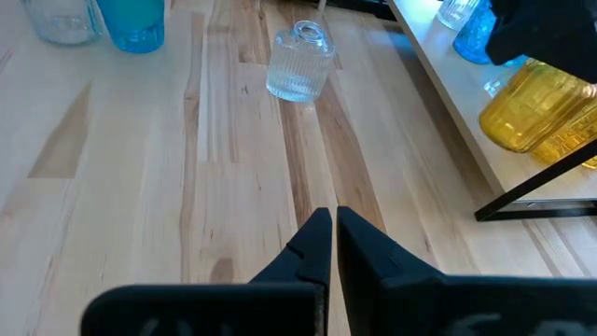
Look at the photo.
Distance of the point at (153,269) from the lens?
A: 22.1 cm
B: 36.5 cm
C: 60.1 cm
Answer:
A: 22.1 cm
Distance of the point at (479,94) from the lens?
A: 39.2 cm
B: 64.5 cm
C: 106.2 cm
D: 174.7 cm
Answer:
A: 39.2 cm
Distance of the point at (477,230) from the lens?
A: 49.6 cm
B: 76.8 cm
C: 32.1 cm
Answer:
C: 32.1 cm
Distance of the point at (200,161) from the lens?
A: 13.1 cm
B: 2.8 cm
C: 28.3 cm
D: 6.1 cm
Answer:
C: 28.3 cm
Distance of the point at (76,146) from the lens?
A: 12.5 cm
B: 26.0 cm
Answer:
B: 26.0 cm
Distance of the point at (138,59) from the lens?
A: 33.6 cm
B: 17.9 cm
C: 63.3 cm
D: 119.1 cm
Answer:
A: 33.6 cm
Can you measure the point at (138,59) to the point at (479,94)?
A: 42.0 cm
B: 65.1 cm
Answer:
A: 42.0 cm
